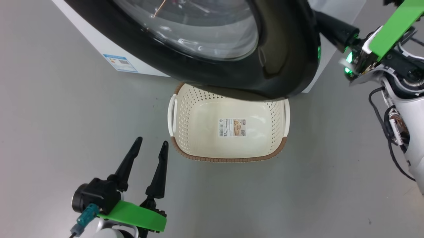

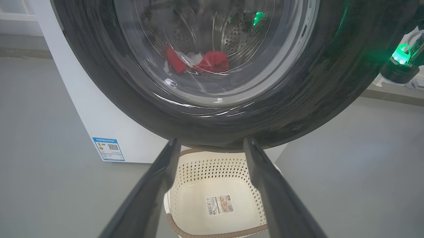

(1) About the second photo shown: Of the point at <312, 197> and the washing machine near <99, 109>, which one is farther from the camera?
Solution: point at <312, 197>
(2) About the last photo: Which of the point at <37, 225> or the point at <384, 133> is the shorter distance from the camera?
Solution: point at <37, 225>
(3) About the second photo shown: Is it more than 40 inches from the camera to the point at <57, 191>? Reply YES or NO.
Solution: NO
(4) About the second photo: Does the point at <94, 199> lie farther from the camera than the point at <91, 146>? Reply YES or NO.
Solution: NO
